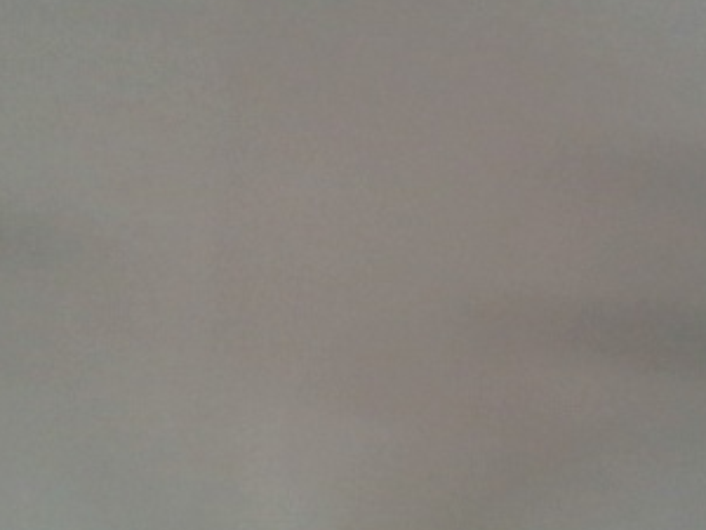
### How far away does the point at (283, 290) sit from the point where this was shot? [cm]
It's 59.1 cm away.

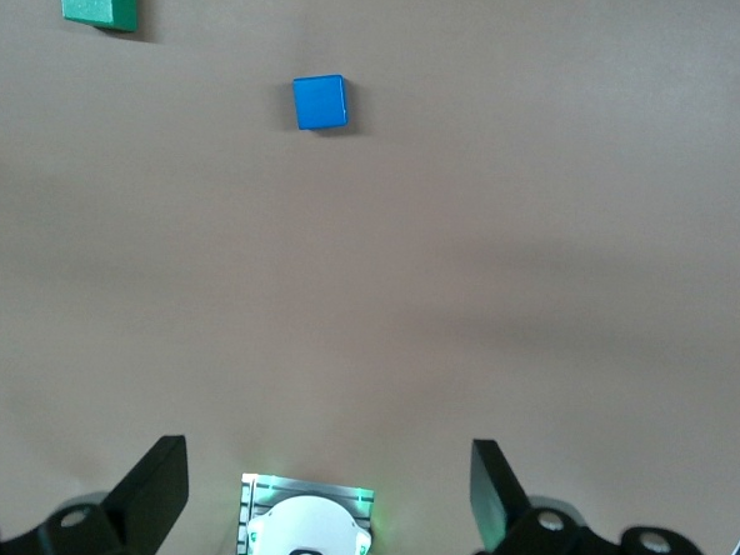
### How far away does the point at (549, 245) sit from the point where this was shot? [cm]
It's 58.9 cm away.

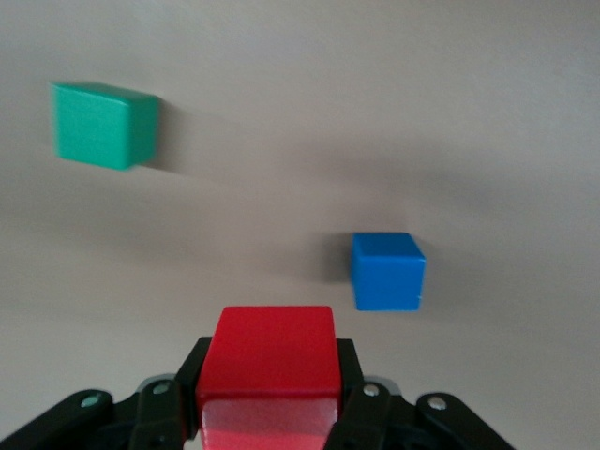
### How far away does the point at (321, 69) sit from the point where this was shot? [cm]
It's 26.9 cm away.

